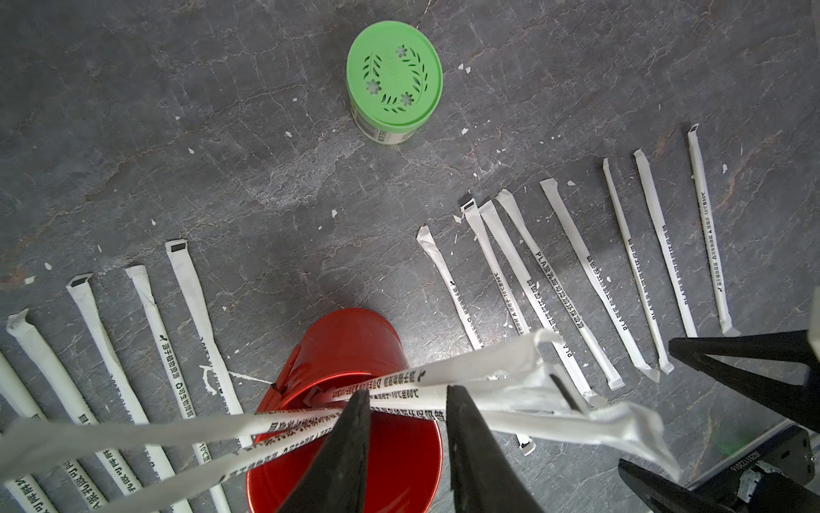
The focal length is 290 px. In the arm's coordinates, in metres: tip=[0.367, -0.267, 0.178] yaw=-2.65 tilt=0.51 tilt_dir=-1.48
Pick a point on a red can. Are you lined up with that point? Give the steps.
Red can: at (355, 342)
Going straight down, the gripper lands at: (370, 308)
Offset right in the picture ≈ -0.015 m
Offset up in the picture ≈ -0.005 m
Picture right, in the arm's axes = (cos(yaw), sin(yaw)) = (cos(-2.65), sin(-2.65)) = (-0.882, -0.472)
Picture up, in the arm's axes = (-sin(yaw), cos(yaw)) = (0.472, -0.882)
Move = offset right × picture right + offset up × picture up = -0.015 × (-0.882, -0.472) + (-0.005) × (0.472, -0.882) = (0.011, 0.011) m
New position = tip + move = (0.367, -0.267) + (0.011, 0.011) = (0.378, -0.256) m
Length of the move = √(0.011² + 0.011²) = 0.016 m
Lined up (within 0.02 m)? 0.016 < 0.02, so yes
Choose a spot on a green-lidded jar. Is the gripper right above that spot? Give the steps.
Green-lidded jar: at (394, 84)
Going straight down, the gripper lands at: (370, 308)
Offset right in the picture ≈ 0.013 m
Offset up in the picture ≈ 0.155 m
Picture right, in the arm's axes = (cos(yaw), sin(yaw)) = (cos(-2.65), sin(-2.65)) = (-0.882, -0.472)
Picture up, in the arm's axes = (-sin(yaw), cos(yaw)) = (0.472, -0.882)
Move = offset right × picture right + offset up × picture up = 0.013 × (-0.882, -0.472) + 0.155 × (0.472, -0.882) = (0.062, -0.143) m
New position = tip + move = (0.367, -0.267) + (0.062, -0.143) = (0.429, -0.410) m
Length of the move = √(0.062² + (-0.143)²) = 0.156 m
Lined up (within 0.02 m)? 0.156 ≥ 0.02, so no
